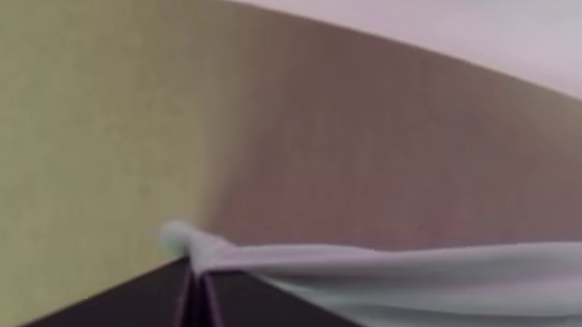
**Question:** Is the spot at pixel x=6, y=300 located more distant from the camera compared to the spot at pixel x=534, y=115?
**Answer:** Nope.

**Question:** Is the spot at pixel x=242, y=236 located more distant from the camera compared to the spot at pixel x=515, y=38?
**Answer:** Nope.

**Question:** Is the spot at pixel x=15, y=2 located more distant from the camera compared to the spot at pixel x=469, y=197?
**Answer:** Nope.

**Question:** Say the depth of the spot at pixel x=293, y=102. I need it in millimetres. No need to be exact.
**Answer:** 208

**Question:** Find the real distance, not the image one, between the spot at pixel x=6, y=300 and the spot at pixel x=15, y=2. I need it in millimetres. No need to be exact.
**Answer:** 116

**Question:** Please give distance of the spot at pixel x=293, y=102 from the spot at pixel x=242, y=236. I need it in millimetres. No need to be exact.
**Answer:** 58

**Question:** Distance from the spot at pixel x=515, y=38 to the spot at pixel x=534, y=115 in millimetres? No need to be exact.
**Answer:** 43

